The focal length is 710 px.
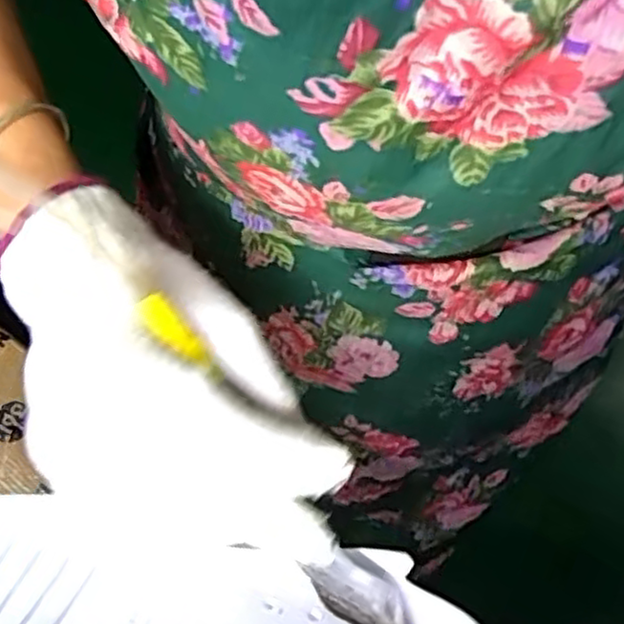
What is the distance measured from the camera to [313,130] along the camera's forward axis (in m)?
0.197

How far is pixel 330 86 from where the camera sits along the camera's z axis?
0.589ft

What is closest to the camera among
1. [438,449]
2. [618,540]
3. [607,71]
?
[607,71]

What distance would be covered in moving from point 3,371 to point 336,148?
473 millimetres

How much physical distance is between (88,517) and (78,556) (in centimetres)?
1.8

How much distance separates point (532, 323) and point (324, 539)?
184 millimetres

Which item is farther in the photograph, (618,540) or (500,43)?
(618,540)

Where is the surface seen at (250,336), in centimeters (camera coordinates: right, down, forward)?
(-2.2, 0.8, 24.9)

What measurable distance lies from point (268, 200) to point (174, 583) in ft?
0.530

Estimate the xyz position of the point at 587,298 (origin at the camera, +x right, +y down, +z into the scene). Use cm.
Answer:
(14.0, -0.8, 38.9)

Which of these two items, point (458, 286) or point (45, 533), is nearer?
point (45, 533)

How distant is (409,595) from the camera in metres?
0.288

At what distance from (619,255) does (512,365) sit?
3.12 inches

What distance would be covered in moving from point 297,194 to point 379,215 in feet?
0.098

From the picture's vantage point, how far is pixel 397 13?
0.165 m

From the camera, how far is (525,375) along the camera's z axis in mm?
426

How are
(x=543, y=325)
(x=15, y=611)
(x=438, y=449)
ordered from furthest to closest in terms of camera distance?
1. (x=438, y=449)
2. (x=543, y=325)
3. (x=15, y=611)

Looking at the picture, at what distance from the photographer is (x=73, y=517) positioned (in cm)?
30.2

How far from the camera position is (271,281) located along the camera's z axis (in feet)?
1.205

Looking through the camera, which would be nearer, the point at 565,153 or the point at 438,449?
the point at 565,153

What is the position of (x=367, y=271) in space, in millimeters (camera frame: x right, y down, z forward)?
(25, -19, 336)

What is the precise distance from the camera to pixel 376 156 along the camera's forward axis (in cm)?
20.1

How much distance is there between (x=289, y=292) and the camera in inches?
14.40
